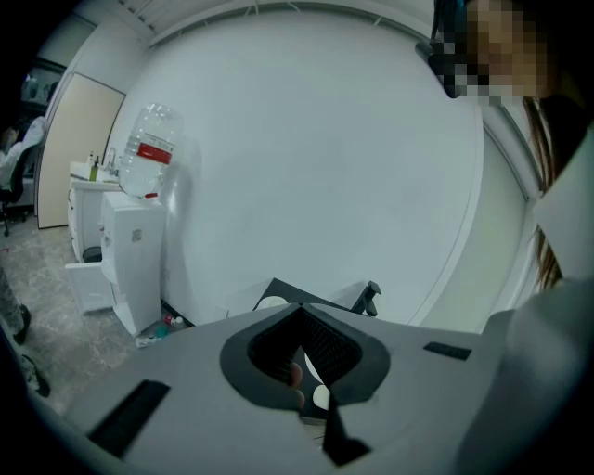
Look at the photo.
the spot at [213, 319] vs the spot at [424, 209] farther: the spot at [213, 319]
the spot at [286, 185] observed depth: 54.9 cm
nearest to cam (the spot at [351, 248]|the spot at [247, 292]): the spot at [351, 248]
the spot at [390, 320] range from camera: 59.4 cm
the spot at [364, 223] camera range: 53.7 cm
line length the spot at [213, 319] to the spot at [424, 209]: 127.7 cm
the spot at [364, 223] / the spot at [247, 292] distance: 63.1 cm
